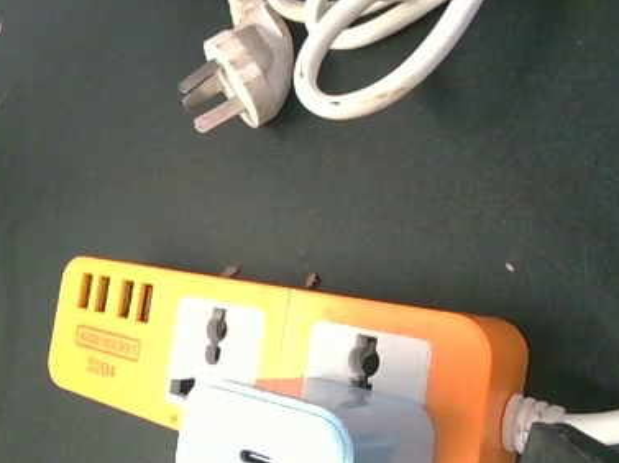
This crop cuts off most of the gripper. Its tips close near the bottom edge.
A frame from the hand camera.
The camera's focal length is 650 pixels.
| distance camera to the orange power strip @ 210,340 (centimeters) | 19.3 |
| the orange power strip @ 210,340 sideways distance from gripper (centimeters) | left: 1.2 |
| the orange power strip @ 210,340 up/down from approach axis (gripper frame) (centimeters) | down: 4.1 |
